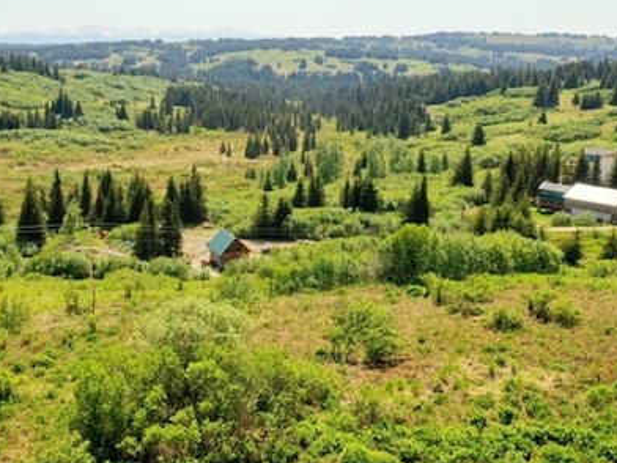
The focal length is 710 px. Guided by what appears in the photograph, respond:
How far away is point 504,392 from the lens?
31046 mm

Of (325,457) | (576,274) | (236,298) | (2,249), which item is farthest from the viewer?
(2,249)

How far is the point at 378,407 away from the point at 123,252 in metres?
51.4

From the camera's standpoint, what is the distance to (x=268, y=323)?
133 ft

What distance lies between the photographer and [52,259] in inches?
2507

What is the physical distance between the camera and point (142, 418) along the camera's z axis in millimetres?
24385

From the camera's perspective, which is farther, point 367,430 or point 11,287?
point 11,287

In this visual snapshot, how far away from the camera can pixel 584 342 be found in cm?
3735

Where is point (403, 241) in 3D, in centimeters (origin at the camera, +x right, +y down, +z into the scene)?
(669, 74, 5145)

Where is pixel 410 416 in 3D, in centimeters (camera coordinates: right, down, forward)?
(399, 736, 2878)

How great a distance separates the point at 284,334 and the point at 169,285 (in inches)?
800

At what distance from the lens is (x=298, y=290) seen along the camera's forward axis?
50.4 m

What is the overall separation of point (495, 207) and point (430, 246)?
33.3m

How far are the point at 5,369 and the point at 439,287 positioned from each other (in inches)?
1054

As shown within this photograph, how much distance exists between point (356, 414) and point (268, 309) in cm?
1662

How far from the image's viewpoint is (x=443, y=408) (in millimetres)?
29540

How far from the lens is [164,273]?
63.8m

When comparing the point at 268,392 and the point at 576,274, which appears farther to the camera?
the point at 576,274

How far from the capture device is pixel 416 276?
52080 millimetres

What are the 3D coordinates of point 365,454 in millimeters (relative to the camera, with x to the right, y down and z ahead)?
(1979, 7802, 25154)

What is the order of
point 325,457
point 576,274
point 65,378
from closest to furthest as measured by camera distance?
point 325,457
point 65,378
point 576,274

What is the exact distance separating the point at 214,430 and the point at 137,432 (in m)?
2.83
